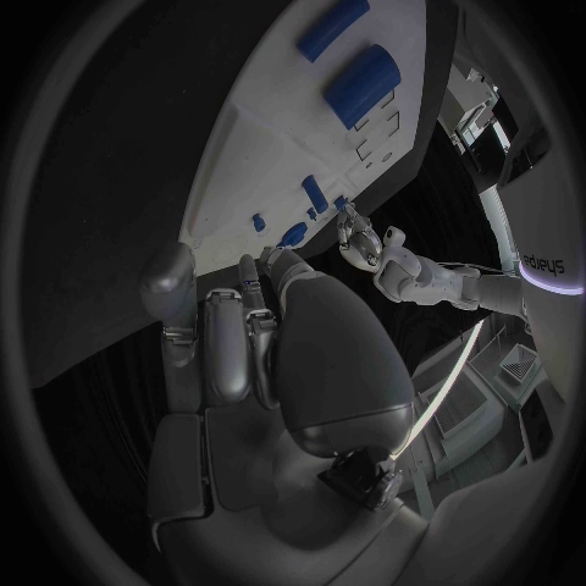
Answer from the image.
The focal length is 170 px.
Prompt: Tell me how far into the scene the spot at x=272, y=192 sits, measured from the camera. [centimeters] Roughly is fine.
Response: 17 centimeters

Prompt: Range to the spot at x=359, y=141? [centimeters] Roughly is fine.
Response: 15 centimeters

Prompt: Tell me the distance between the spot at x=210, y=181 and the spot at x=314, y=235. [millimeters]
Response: 391 millimeters

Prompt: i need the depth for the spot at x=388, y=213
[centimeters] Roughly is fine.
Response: 119 centimeters

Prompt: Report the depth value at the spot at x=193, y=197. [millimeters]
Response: 122 millimeters

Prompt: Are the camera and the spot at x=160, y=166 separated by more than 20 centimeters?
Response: nope

